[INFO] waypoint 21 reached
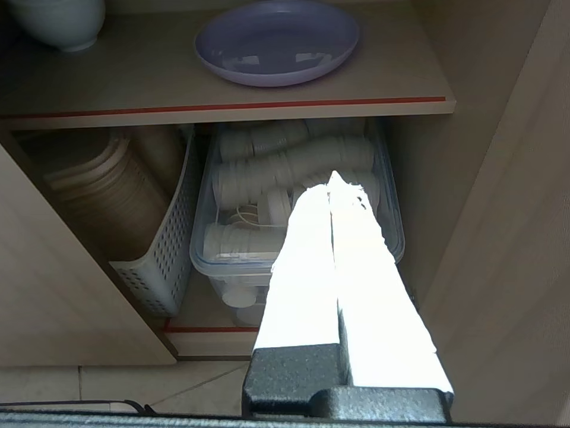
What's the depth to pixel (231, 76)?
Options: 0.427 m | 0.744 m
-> 0.427 m
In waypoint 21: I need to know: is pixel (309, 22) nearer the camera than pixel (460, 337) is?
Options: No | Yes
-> No
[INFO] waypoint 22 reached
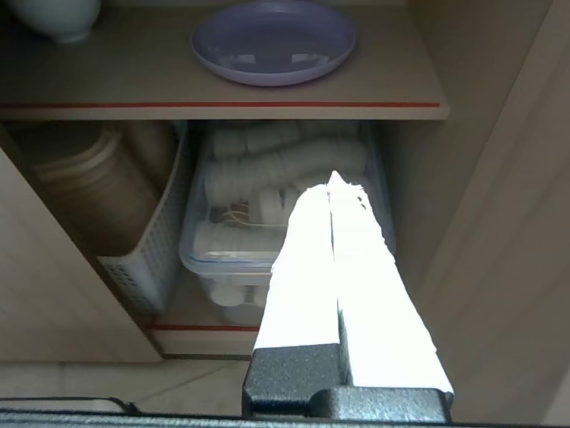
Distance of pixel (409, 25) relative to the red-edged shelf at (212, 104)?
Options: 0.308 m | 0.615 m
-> 0.308 m
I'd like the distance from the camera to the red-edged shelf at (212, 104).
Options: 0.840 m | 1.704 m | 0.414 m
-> 0.414 m
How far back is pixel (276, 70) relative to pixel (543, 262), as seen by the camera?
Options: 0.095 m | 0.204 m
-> 0.204 m
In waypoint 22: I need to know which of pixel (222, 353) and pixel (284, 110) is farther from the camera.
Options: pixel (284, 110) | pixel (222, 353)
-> pixel (222, 353)
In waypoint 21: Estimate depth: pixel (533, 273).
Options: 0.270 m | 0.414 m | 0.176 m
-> 0.270 m
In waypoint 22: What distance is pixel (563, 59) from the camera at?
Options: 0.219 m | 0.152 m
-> 0.219 m
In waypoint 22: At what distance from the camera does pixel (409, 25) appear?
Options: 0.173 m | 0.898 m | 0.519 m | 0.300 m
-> 0.519 m
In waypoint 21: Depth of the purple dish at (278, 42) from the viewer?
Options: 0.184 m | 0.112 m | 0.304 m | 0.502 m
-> 0.502 m
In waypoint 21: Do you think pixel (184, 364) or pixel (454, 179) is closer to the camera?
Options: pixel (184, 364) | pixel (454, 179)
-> pixel (454, 179)
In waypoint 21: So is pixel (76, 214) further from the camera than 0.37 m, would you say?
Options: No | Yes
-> Yes
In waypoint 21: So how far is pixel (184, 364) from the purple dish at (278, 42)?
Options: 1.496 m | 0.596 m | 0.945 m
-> 0.596 m
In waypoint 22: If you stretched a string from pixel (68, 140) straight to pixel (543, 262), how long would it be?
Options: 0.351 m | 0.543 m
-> 0.543 m
